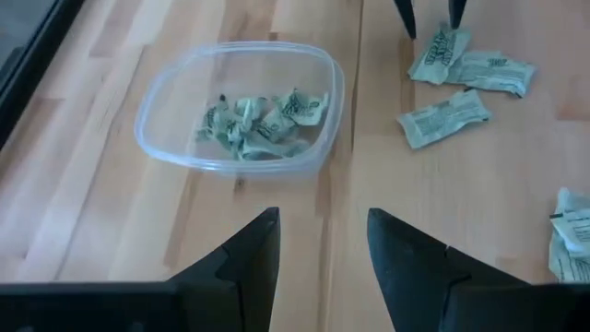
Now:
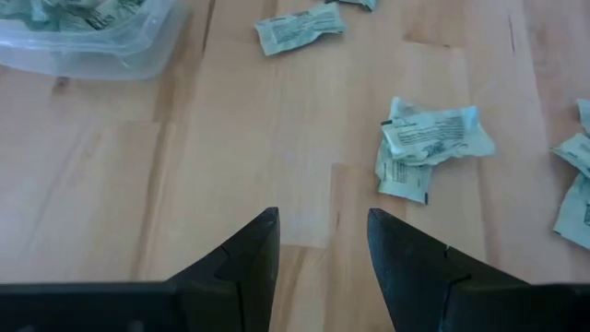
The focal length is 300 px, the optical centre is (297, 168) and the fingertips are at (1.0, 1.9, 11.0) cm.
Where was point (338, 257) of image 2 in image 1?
out of view
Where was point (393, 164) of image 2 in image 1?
[570, 262]
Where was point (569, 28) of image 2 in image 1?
out of view
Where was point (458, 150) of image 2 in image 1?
out of view
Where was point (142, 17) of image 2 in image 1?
[319, 143]
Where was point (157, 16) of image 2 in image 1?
[327, 139]
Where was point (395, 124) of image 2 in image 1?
[568, 217]
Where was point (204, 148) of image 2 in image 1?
[364, 243]
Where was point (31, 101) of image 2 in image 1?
[220, 201]
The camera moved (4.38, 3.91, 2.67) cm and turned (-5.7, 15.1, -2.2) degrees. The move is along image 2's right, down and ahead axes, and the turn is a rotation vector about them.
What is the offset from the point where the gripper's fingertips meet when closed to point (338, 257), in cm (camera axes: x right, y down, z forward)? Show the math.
In image 1: out of view, so can't triangulate
Depth: about 15.6 cm
Right of the camera = (x - centre x) * depth / focal length = (338 - 297) * 15.6 / 300 = 2.1 cm
Down from the camera = (y - centre y) * depth / focal length = (257 - 168) * 15.6 / 300 = 4.6 cm
From the fingertips = (right, down, depth) - fingertips = (2.1, 4.6, 15.6) - (1.0, 1.9, 11.0) = (1.1, 2.7, 4.6) cm
Between the fingers? no
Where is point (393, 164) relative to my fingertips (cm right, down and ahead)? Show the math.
In image 1: (570, 262)
Lens distortion: small
Corrected for the turn = (570, 262) rotated by (5.7, -15.1, 2.2) degrees = (445, 224)
Shift in y = 224 - 164 = 60 px
Pixels from centre = 224 - 168 = 56 px
Depth = (focal length * move down - pixels from centre * move ahead) / shift = (300 * 3.91 - 56 * 2.67) / 60 = (1173 - 149.52) / 60 = 1023.48 / 60 = 17.1 cm
Right of the camera = (x - centre x) * depth / focal length = (393 - 297) * 17.1 / 300 = 5.5 cm
Down from the camera = (y - centre y) * depth / focal length = (164 - 168) * 17.1 / 300 = -0.2 cm
From the fingertips = (right, down, depth) - fingertips = (5.5, -0.2, 17.1) - (1.0, 1.9, 11.0) = (4.5, -2.1, 6.1) cm
Between the fingers? no
